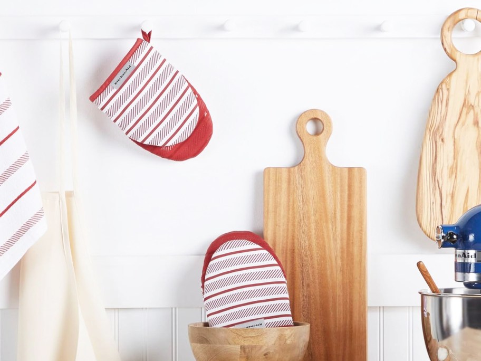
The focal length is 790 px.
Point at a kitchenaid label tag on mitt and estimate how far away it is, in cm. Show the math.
Pixel: (252, 324)
Edges: (234, 326), (265, 323)
Span in pixels = √((265 − 234)² + (326 − 323)²) = 31 px
True span ≈ 5.0 cm
Distance = focal length × true span / span in pixels = 790 × 5.0 / 31 = 127.4 cm
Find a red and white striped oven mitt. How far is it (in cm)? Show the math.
Pixel: (155, 104)
Edges: (119, 64), (199, 152)
Span in pixels = √((199 − 119)² + (152 − 64)²) = 119 px
True span ≈ 20.0 cm
Distance = focal length × true span / span in pixels = 790 × 20.0 / 119 = 132.8 cm
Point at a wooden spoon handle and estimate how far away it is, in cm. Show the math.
Pixel: (427, 277)
Edges: (418, 262), (437, 293)
Span in pixels = √((437 − 418)² + (293 − 262)²) = 36 px
True span ≈ 5.5 cm
Distance = focal length × true span / span in pixels = 790 × 5.5 / 36 = 120.7 cm
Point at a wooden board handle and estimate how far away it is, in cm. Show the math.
Pixel: (315, 139)
Edges: (313, 109), (315, 155)
Span in pixels = √((315 − 313)² + (155 − 109)²) = 46 px
True span ≈ 8.0 cm
Distance = focal length × true span / span in pixels = 790 × 8.0 / 46 = 137.4 cm
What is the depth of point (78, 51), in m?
1.39
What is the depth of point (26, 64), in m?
1.38
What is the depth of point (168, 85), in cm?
134.1
